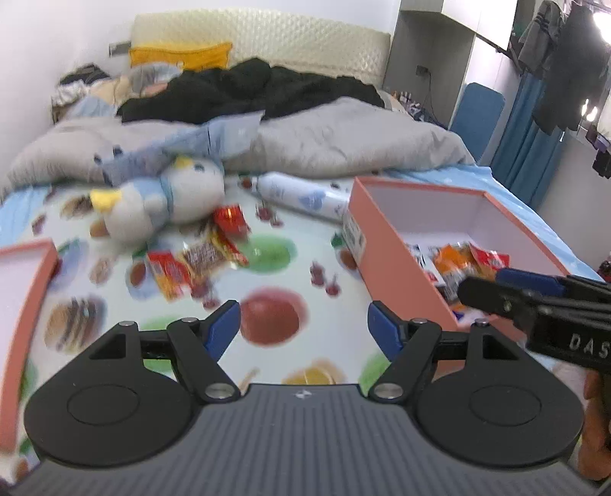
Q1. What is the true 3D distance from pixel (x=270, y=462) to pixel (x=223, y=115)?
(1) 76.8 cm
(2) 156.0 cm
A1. (1) 76.8 cm

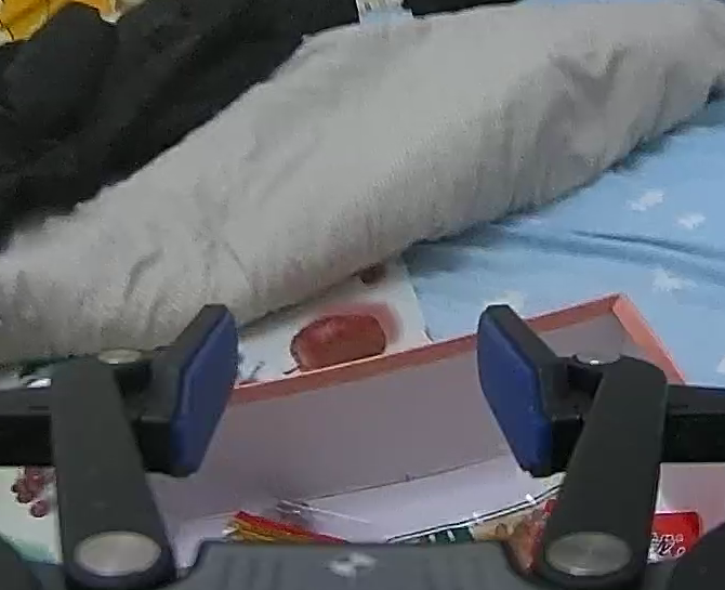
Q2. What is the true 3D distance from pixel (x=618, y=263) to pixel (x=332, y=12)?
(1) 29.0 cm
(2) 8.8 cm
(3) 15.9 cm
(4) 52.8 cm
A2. (4) 52.8 cm

